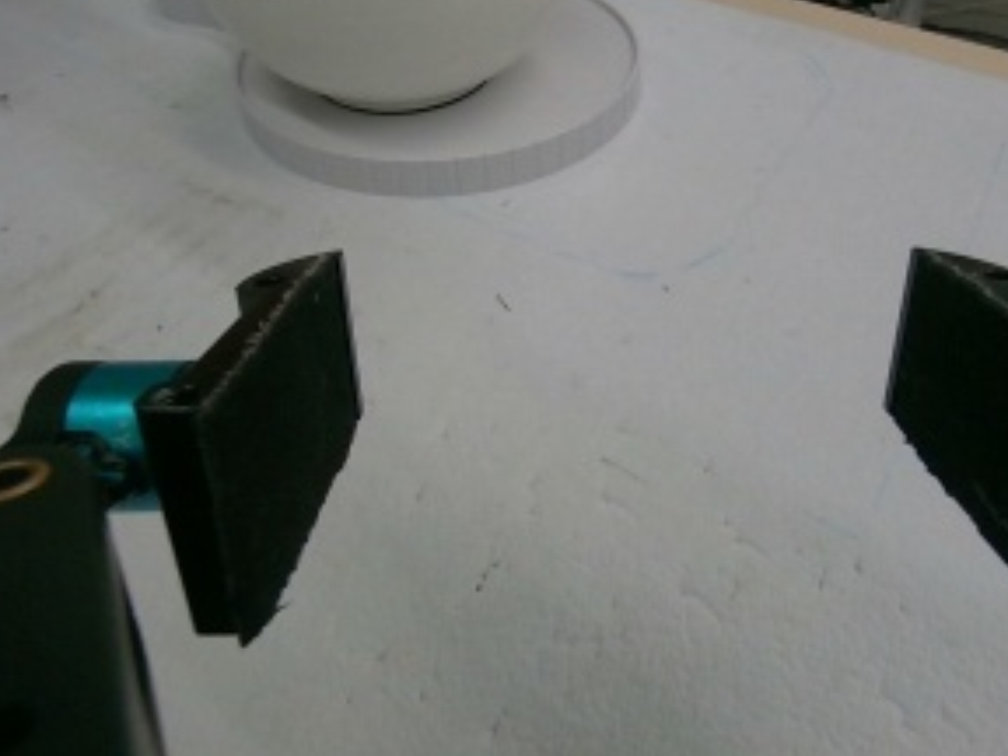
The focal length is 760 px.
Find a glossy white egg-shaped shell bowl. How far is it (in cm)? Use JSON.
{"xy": [386, 12], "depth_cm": 23.3}
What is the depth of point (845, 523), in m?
0.186
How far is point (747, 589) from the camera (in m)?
0.174
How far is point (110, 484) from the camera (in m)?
0.078
